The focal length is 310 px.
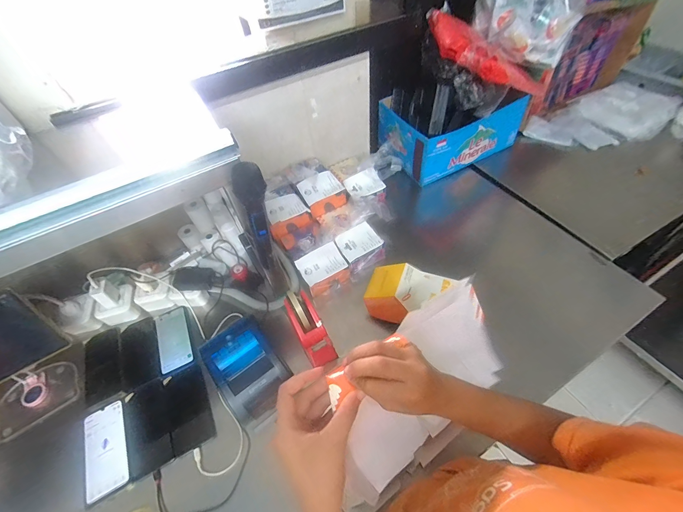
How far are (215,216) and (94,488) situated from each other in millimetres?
566

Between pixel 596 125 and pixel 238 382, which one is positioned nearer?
pixel 238 382

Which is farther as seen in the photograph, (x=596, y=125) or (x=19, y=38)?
(x=596, y=125)

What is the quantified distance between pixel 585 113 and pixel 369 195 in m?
0.86

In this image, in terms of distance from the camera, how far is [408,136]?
88.9cm

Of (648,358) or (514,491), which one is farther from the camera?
(648,358)

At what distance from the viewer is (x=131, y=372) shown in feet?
2.24

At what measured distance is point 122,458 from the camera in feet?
1.90

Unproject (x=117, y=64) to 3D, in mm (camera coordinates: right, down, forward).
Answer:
(-444, -381, 612)

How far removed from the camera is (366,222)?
804mm

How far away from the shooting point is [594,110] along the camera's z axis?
1.08 m

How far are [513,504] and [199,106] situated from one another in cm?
85.2

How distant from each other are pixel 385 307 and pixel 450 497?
370mm

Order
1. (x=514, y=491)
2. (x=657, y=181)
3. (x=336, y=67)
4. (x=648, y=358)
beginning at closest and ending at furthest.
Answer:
(x=514, y=491) < (x=336, y=67) < (x=657, y=181) < (x=648, y=358)

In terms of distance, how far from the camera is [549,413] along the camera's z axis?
36.5 cm

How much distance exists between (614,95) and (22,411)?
6.227 feet

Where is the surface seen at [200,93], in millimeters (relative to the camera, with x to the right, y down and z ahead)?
(-316, -366, 692)

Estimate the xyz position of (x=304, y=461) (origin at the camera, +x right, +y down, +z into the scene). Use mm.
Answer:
(-35, 192, 288)

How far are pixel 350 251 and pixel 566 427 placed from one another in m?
0.52

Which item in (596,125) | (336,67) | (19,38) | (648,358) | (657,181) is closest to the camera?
(19,38)

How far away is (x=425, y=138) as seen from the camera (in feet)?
2.77

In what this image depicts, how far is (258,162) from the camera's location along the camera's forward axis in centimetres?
83.7

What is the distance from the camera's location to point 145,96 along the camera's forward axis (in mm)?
657
